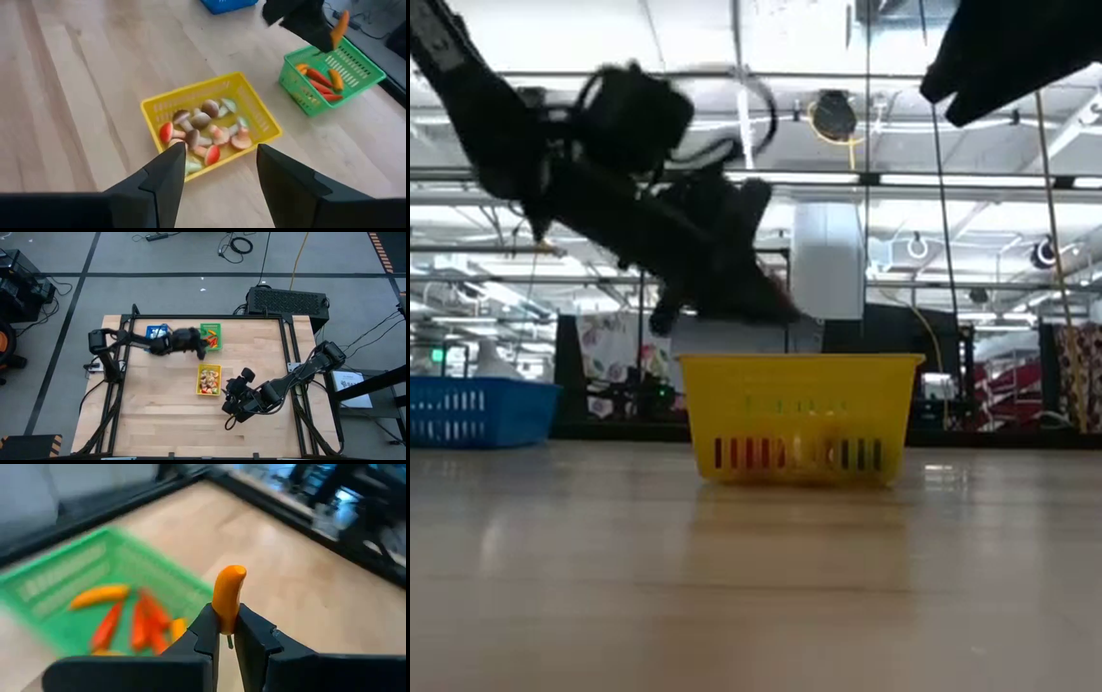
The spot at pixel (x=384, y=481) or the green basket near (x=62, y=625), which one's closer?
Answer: green basket near (x=62, y=625)
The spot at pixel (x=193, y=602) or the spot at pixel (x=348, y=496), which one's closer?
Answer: spot at pixel (x=193, y=602)
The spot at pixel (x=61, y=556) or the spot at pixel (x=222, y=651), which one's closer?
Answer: spot at pixel (x=61, y=556)
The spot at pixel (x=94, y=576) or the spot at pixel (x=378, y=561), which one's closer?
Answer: spot at pixel (x=94, y=576)
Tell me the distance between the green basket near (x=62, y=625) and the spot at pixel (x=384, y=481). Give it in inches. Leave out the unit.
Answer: 20
